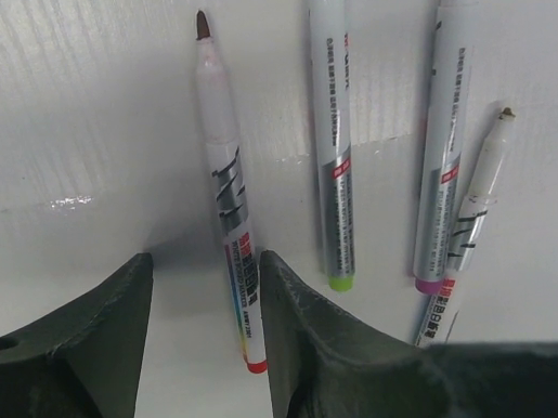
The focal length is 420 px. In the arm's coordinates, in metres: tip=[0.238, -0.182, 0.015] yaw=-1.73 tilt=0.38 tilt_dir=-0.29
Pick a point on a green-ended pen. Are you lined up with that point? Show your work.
Green-ended pen: pixel (332, 120)
Going straight down, the gripper lands at: (205, 256)
Error right in the image ~ 0.037 m
Error up in the image ~ 0.051 m
Image right, in the arm's axes = (cos(yaw), sin(yaw)) = (cos(-1.73), sin(-1.73)) = (-0.159, -0.987)
Image up, in the arm's axes = (-sin(yaw), cos(yaw)) = (0.987, -0.159)
Move = error right * image right + error up * image up = 0.037 * (-0.159, -0.987) + 0.051 * (0.987, -0.159) = (0.044, -0.045) m
Goal = tip + move = (0.238, -0.182) + (0.044, -0.045) = (0.282, -0.227) m
Length of the move = sqrt(0.044**2 + (-0.045)**2) = 0.063 m
Lined up (within 0.02 m)? 0.063 >= 0.02, so no
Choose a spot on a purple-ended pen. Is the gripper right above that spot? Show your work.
Purple-ended pen: pixel (444, 109)
Going straight down, the gripper lands at: (205, 256)
Error right in the image ~ 0.070 m
Error up in the image ~ 0.054 m
Image right, in the arm's axes = (cos(yaw), sin(yaw)) = (cos(-1.73), sin(-1.73)) = (-0.159, -0.987)
Image up, in the arm's axes = (-sin(yaw), cos(yaw)) = (0.987, -0.159)
Move = error right * image right + error up * image up = 0.070 * (-0.159, -0.987) + 0.054 * (0.987, -0.159) = (0.042, -0.078) m
Goal = tip + move = (0.238, -0.182) + (0.042, -0.078) = (0.280, -0.260) m
Length of the move = sqrt(0.042**2 + (-0.078)**2) = 0.089 m
Lined up (within 0.02 m)? 0.089 >= 0.02, so no
